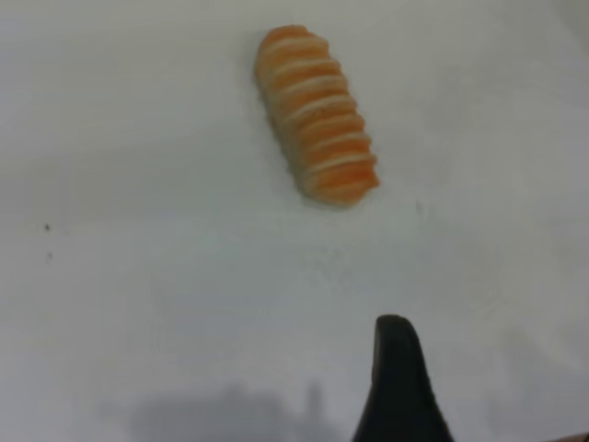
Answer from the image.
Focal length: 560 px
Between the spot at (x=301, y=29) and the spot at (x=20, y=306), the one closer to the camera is the spot at (x=20, y=306).
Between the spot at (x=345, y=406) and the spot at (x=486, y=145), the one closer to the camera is the spot at (x=345, y=406).
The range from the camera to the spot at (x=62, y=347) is 37.7cm.
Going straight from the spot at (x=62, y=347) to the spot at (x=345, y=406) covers 19.4cm.
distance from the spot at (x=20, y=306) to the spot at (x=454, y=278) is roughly 30.6cm
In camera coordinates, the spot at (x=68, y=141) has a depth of 42.0cm.
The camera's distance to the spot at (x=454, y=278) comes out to 42.4cm.
